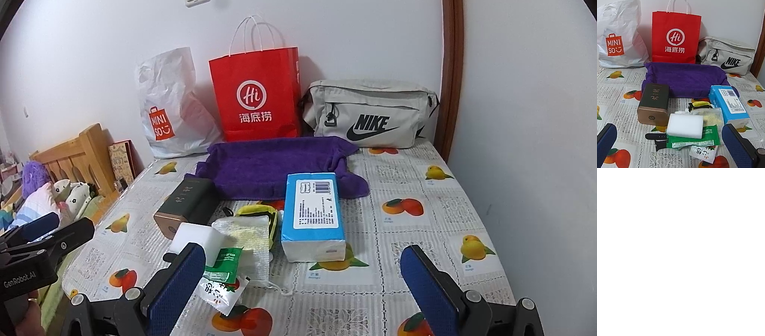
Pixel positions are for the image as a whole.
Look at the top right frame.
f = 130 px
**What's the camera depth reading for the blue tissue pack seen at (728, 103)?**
35.7 cm

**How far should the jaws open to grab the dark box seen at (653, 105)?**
7.6 cm

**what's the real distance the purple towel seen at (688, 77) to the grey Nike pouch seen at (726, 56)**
24.6 cm

